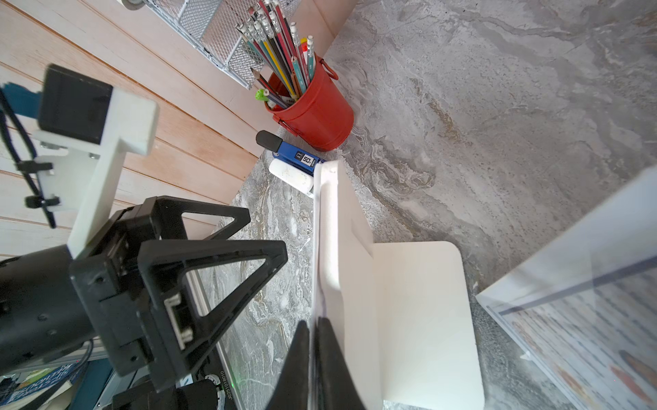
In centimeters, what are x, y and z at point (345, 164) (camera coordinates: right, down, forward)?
(4.9, -5.7, 36.7)

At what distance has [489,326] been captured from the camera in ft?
0.723

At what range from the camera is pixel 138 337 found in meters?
0.117

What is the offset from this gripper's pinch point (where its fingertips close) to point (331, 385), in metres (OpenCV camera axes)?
(-0.001, -0.006, -0.034)

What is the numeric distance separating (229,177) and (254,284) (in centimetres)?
44.9

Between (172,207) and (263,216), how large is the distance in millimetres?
280

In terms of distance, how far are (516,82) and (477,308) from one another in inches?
9.34

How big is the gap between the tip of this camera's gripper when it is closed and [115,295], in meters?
0.105

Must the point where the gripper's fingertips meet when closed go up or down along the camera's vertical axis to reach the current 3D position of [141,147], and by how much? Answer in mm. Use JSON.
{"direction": "up", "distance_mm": 81}

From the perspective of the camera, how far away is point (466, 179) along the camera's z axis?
10.37 inches

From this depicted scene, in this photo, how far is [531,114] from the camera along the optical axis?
24.3cm

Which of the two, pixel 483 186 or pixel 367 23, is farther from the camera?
pixel 367 23

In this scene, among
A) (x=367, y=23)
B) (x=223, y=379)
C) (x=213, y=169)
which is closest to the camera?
(x=223, y=379)

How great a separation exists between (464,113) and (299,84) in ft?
0.694

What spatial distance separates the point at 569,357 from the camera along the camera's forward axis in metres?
0.152

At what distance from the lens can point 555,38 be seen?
9.81 inches

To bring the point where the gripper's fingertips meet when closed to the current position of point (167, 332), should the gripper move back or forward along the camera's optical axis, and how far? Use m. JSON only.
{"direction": "forward", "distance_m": 0.020}

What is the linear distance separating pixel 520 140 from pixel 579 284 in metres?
0.193

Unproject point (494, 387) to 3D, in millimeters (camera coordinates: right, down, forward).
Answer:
(163, 157, 208)

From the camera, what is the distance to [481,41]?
294mm

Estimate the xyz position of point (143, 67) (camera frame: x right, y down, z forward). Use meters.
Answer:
(-0.278, -0.204, 0.372)

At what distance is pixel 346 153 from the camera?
0.373 metres

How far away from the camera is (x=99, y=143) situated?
12.7 cm

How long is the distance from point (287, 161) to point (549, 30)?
35.7 centimetres

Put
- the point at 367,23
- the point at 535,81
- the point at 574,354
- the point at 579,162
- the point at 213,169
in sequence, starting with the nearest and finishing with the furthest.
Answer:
1. the point at 574,354
2. the point at 579,162
3. the point at 535,81
4. the point at 367,23
5. the point at 213,169

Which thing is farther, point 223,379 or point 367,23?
point 367,23

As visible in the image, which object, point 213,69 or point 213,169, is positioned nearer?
point 213,69
